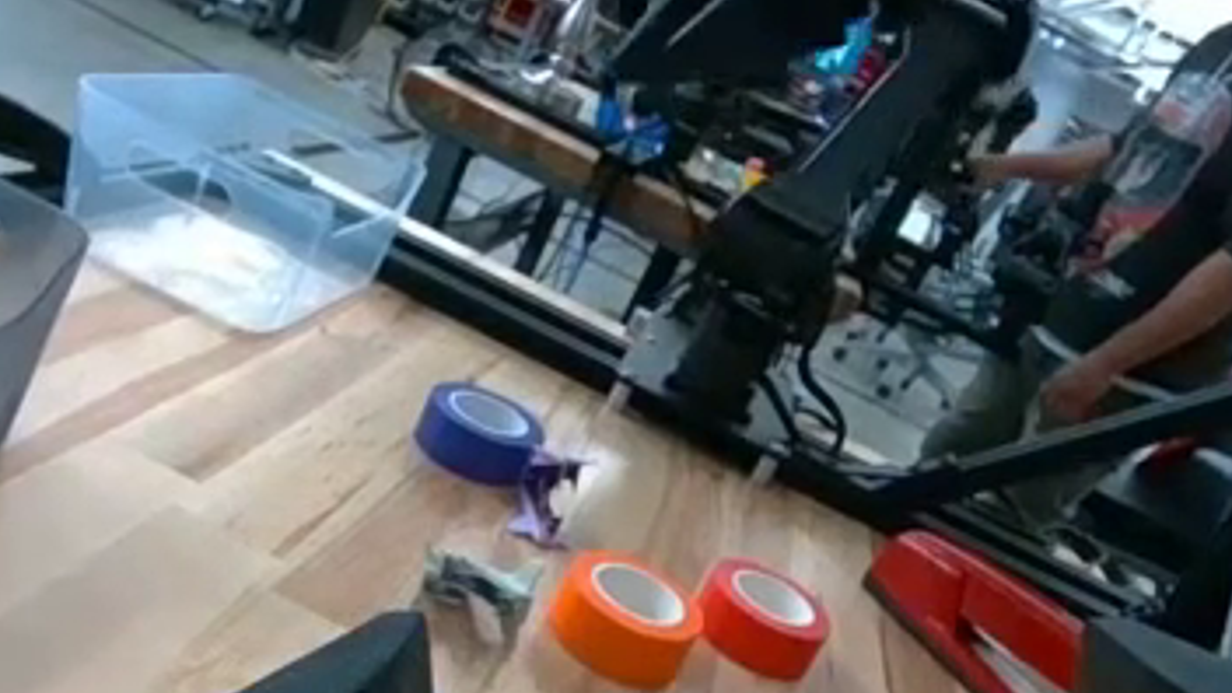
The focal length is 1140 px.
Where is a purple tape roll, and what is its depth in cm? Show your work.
Location: (481, 432)
Opposite edges: (424, 408), (531, 461)
Size in pixels = sqrt((531 - 424)^2 + (461 - 408)^2) = 119 px
Real size: about 5.9 cm
Distance from the camera = focal length * real size / size in pixels = 1140 * 5.9 / 119 = 56.5 cm
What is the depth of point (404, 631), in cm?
10.0
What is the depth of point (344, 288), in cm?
68.3
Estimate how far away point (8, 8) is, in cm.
408.1
